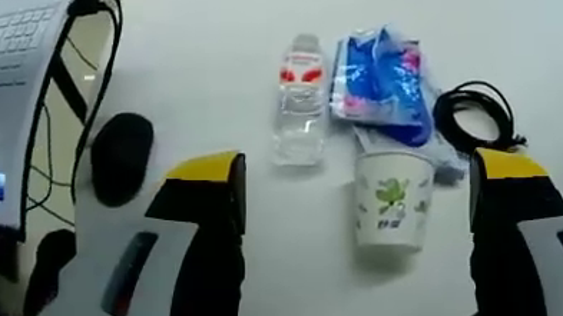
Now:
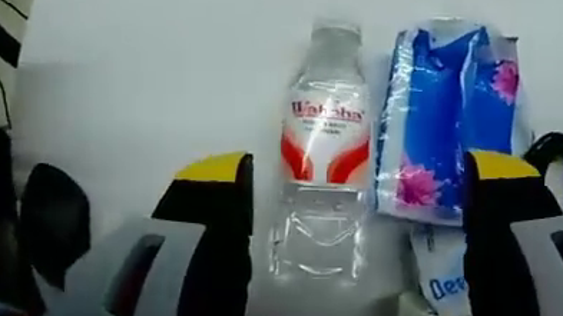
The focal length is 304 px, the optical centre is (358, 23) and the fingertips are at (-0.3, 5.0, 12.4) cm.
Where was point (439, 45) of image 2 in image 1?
[361, 43]
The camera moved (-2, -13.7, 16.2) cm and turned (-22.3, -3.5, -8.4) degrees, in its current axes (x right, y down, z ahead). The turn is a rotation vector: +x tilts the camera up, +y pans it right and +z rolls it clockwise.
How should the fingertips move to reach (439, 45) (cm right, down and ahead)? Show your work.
In image 1: (361, 43)
Lens distortion: small
Corrected for the turn = (361, 43) rotated by (22.3, 3.5, 8.4) degrees = (386, -77)
Parallax in y = -77 − 45 = -122 px
Pixels from centre = -77 − 23 = -100 px
Depth = (focal length × move down − pixels from centre × move ahead) ÷ parallax = (304 × (-13.7) − (-100) × 16.2) ÷ (-122) = (-4164.8 − (-1620)) ÷ (-122) = -2544.8 ÷ (-122) = 20.9 cm
Right of the camera = (x − centre x) × depth ÷ focal length = (439 − 358) × 20.9 ÷ 304 = 5.6 cm
Down from the camera = (y − centre y) × depth ÷ focal length = (45 − 23) × 20.9 ÷ 304 = 1.5 cm
Offset = (right, down, depth) − fingertips = (5.6, 1.5, 20.9) − (-0.3, 5.0, 12.4) = (5.9, -3.5, 8.5) cm
Between the fingers? no
